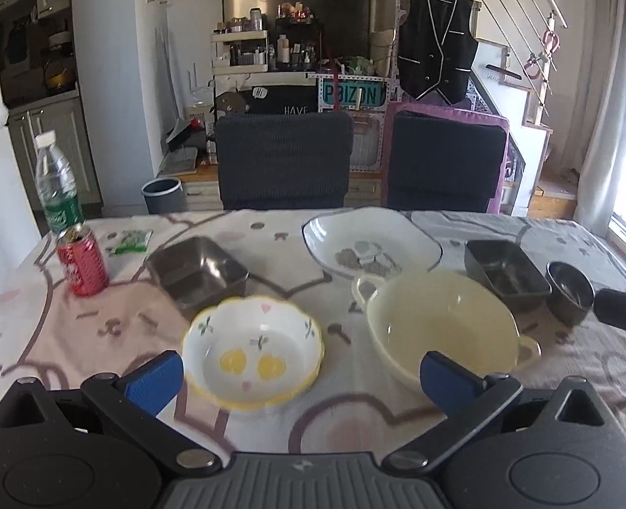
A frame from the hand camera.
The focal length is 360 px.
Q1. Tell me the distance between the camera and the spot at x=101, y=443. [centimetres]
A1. approx. 5.6 centimetres

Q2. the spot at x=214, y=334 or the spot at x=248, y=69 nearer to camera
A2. the spot at x=214, y=334

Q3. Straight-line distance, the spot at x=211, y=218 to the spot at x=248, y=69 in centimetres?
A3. approx. 160.7 centimetres

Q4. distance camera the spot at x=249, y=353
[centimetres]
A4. approx. 39.0 centimetres

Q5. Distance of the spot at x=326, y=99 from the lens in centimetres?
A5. approx. 193.9 centimetres

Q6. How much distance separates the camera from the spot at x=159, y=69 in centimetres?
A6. approx. 199.5 centimetres

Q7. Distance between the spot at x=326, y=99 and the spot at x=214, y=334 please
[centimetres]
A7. approx. 183.6 centimetres

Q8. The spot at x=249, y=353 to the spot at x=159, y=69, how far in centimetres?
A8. approx. 228.1 centimetres

